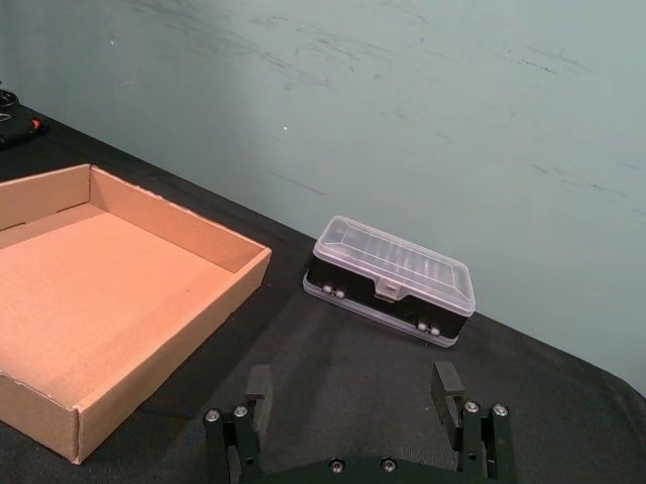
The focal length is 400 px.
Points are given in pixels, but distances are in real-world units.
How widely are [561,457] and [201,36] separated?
0.786 metres

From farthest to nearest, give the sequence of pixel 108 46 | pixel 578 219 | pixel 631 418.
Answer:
1. pixel 108 46
2. pixel 578 219
3. pixel 631 418

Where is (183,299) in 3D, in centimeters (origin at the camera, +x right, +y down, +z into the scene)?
(-11.0, 4.5, 31.5)

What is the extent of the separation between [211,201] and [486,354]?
0.345 m

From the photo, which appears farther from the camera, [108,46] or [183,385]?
[108,46]

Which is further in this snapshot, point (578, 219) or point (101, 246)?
point (578, 219)

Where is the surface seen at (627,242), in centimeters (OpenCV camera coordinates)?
(46.7, 0.0, 60.3)

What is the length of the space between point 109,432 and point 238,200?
641mm

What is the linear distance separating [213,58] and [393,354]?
2.061 feet

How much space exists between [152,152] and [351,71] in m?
0.463

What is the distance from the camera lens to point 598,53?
529mm

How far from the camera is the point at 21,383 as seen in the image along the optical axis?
179mm

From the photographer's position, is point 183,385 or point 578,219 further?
point 578,219

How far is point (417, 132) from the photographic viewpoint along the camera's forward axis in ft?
2.127

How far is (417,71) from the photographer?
0.614 m

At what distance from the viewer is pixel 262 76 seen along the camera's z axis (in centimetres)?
69.9

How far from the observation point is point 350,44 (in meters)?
0.632

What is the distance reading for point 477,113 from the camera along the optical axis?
0.607m

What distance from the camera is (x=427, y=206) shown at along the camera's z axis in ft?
2.262

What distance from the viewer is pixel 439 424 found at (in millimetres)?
291

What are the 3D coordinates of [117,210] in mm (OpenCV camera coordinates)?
(-198, -31, 382)

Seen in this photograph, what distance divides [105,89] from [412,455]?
2.919 ft

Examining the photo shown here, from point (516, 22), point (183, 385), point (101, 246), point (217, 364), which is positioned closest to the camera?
point (183, 385)
